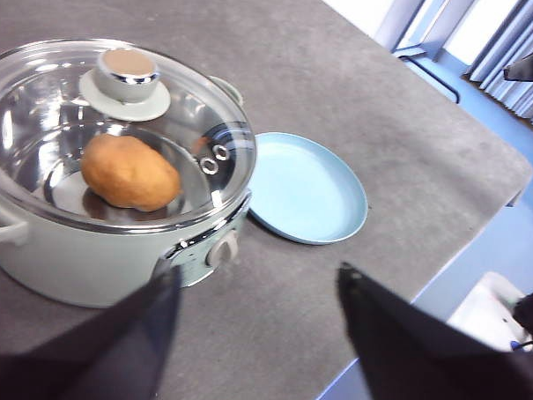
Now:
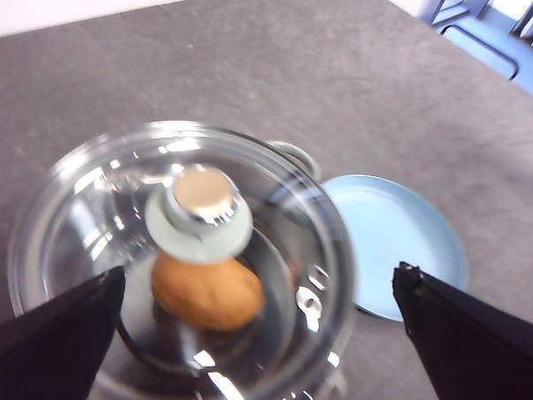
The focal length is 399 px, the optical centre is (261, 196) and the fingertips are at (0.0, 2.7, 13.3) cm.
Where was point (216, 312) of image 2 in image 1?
[135, 186]
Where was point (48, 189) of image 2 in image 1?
[3, 65]
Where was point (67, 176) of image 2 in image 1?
[21, 60]
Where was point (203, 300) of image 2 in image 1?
[124, 173]
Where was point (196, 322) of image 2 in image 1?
[118, 199]
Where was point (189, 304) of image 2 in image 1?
[112, 175]
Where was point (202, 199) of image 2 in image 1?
[128, 70]
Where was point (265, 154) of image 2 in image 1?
[192, 78]
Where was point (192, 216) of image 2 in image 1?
[116, 75]
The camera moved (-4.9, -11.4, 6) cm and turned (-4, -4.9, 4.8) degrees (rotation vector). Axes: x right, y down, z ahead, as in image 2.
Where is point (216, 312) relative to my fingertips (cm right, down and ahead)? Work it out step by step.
Same point in image 1: (135, 186)
Lens distortion: small
With the camera's turn undone = (135, 186) rotated by (4, 4.9, -4.8) degrees = (170, 168)
Shift in y = 168 - 312 = -144 px
Pixels from centre = 168 - 196 = -28 px
Depth = (focal length * move down - pixels from centre * move ahead) / shift = (399 * (-11.4) - (-28) * 6) / (-144) = (-4548.6 - (-168)) / (-144) = -4380.6 / (-144) = 30.4 cm
Right of the camera = (x - centre x) * depth / focal length = (216 - 261) * 30.4 / 399 = -3.4 cm
Down from the camera = (y - centre y) * depth / focal length = (312 - 196) * 30.4 / 399 = 8.8 cm
Offset = (right, down, depth) - fingertips = (-3.4, 8.8, 30.4) - (0.0, 2.7, 13.3) = (-3.4, 6.1, 17.1) cm
Between the fingers? no
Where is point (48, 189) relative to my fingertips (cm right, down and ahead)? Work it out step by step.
Same point in image 1: (3, 65)
Lens distortion: small
With the camera's turn undone = (3, 65) rotated by (4, 4.9, -4.8) degrees = (33, 61)
Shift in y = 61 - 189 = -128 px
Pixels from centre = 61 - 196 = -135 px
Depth = (focal length * move down - pixels from centre * move ahead) / shift = (399 * (-11.4) - (-135) * 6) / (-128) = (-4548.6 - (-810)) / (-128) = -3738.6 / (-128) = 29.2 cm
Right of the camera = (x - centre x) * depth / focal length = (48 - 261) * 29.2 / 399 = -15.6 cm
Down from the camera = (y - centre y) * depth / focal length = (189 - 196) * 29.2 / 399 = -0.5 cm
Offset = (right, down, depth) - fingertips = (-15.6, -0.5, 29.2) - (0.0, 2.7, 13.3) = (-15.6, -3.2, 15.9) cm
Between the fingers? no
